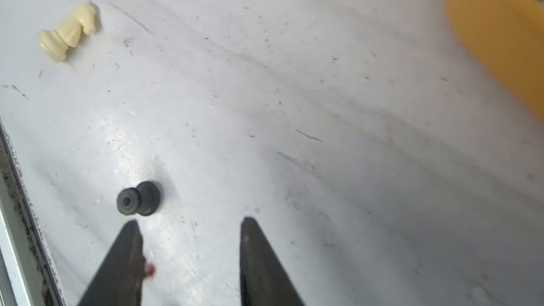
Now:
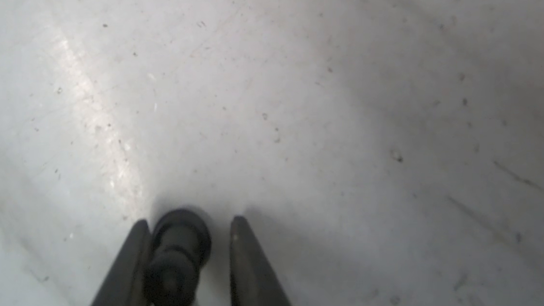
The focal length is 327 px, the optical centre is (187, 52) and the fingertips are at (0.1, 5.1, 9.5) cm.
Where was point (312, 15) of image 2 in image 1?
[205, 70]
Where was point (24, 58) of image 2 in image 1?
[71, 113]
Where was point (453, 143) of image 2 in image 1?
[276, 124]
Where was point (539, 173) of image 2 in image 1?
[319, 132]
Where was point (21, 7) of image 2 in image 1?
[68, 87]
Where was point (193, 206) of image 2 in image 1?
[155, 176]
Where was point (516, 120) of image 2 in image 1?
[305, 107]
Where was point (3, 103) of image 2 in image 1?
[62, 137]
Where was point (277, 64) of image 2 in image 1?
[191, 97]
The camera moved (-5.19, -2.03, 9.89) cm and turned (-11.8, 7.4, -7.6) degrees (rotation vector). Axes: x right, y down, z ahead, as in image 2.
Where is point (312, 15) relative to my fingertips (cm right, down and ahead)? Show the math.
In image 1: (205, 70)
Lens distortion: small
Without the rotation = (205, 70) rotated by (11.8, -7.4, 7.6) degrees = (165, 2)
Shift in x = 165 - 312 = -147 px
Pixels from centre = 165 - 187 = -22 px
Depth = (focal length * move right - pixels from centre * move ahead) / shift = (327 * (-5.19) - (-22) * 9.89) / (-147) = (-1697.13 - (-217.58)) / (-147) = -1479.55 / (-147) = 10.1 cm
Right of the camera = (x - centre x) * depth / focal length = (312 - 187) * 10.1 / 327 = 3.9 cm
Down from the camera = (y - centre y) * depth / focal length = (15 - 52) * 10.1 / 327 = -1.1 cm
Offset = (right, down, depth) - fingertips = (3.9, -1.1, 10.1) - (0.1, 5.1, 9.5) = (3.8, -6.2, 0.6) cm
Would the fingertips close on that exact spot? no
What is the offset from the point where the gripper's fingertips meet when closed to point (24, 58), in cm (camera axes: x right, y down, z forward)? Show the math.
In image 1: (71, 113)
Lens distortion: small, but non-square pixels can throw off triangulation
Estimated depth: about 11.1 cm
Right of the camera = (x - centre x) * depth / focal length = (24 - 187) * 11.1 / 327 = -5.5 cm
Down from the camera = (y - centre y) * depth / focal length = (58 - 52) * 11.1 / 327 = 0.2 cm
Offset = (right, down, depth) - fingertips = (-5.5, 0.2, 11.1) - (0.1, 5.1, 9.5) = (-5.6, -4.9, 1.6) cm
Would the fingertips close on that exact spot? no
